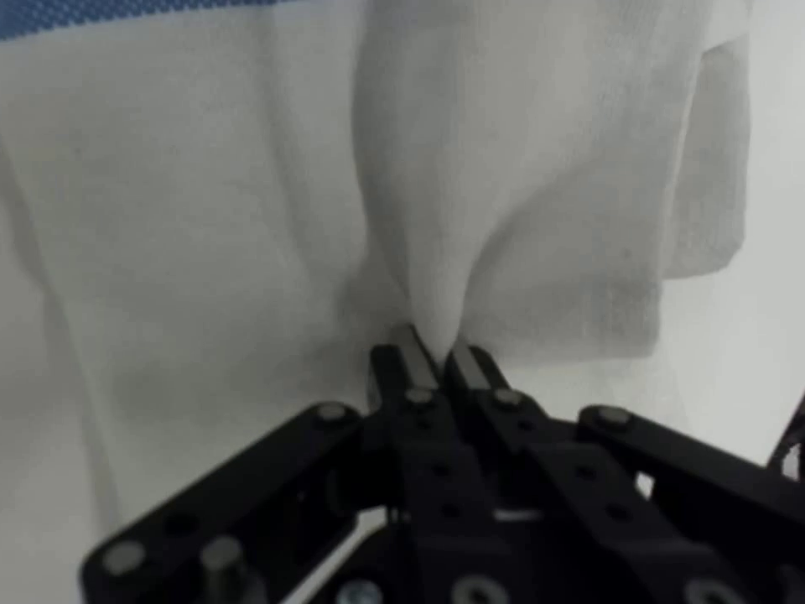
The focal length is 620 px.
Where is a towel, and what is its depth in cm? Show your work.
Position in the image: (319, 170)
Edges: (39, 260), (729, 260)
Span in the image = 729 - 39 = 690 px
Actual span ≈ 19.4 cm
Distance = focal length · actual span / span in the image = 620 · 19.4 / 690 = 17.4 cm
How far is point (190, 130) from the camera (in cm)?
15.3
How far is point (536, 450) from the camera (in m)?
0.106
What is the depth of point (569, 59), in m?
0.156
